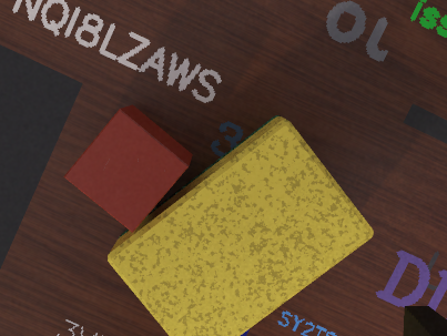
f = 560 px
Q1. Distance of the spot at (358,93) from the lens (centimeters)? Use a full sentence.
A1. The range from the camera to the spot at (358,93) is 23.4 cm.

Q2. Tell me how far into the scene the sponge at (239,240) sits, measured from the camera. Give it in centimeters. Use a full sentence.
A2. The camera is separated from the sponge at (239,240) by 21.3 cm.

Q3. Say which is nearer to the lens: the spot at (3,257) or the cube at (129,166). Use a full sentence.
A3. Of the spot at (3,257) and the cube at (129,166), nearest the camera position is the cube at (129,166).

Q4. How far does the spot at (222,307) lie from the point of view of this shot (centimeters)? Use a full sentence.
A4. The camera is separated from the spot at (222,307) by 21.7 cm.

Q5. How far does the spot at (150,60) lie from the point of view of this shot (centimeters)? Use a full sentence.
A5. The estimated depth of the spot at (150,60) from the camera is 23.1 cm.

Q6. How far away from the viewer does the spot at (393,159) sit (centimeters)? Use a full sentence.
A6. The spot at (393,159) appears at a camera distance of 23.9 cm.

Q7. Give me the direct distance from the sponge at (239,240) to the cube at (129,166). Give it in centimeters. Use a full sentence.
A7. The straight-line distance between the sponge at (239,240) and the cube at (129,166) is 5.0 cm.

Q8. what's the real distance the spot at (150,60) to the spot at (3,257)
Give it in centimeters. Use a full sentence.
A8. The spot at (150,60) and the spot at (3,257) are 10.7 cm apart.

